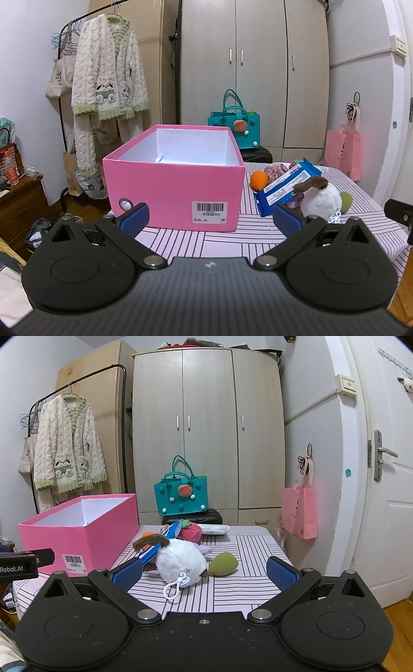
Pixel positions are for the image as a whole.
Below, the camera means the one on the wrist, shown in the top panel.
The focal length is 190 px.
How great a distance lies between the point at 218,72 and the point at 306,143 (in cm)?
79.8

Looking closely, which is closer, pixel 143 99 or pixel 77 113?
pixel 77 113

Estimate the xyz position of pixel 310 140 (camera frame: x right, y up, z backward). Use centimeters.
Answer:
(75.0, 13.6, -127.9)

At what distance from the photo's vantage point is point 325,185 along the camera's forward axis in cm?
25.6

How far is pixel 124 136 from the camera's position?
127.9 centimetres

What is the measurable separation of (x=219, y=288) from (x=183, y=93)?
1.24 metres

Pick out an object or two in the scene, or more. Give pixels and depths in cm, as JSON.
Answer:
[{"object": "blue packet", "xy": [284, 187], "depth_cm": 33.8}, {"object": "orange sponge", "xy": [259, 180], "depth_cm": 40.8}, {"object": "pink shoebox", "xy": [175, 191], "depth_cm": 26.2}]

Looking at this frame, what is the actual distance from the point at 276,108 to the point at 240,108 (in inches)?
15.76

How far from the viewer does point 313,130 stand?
125.2 cm

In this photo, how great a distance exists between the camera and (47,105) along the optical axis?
1035 millimetres

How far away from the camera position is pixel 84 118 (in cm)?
84.2

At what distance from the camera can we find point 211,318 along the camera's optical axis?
36 mm

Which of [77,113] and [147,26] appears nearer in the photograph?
[77,113]

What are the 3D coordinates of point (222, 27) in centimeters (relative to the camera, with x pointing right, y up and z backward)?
(9.3, 85.0, -104.3)

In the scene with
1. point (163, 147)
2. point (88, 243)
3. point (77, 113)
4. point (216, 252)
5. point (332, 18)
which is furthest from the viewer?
point (332, 18)

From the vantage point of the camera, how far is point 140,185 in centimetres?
26.1

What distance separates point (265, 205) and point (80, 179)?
1294 mm

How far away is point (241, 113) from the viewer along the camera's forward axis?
1.07 m
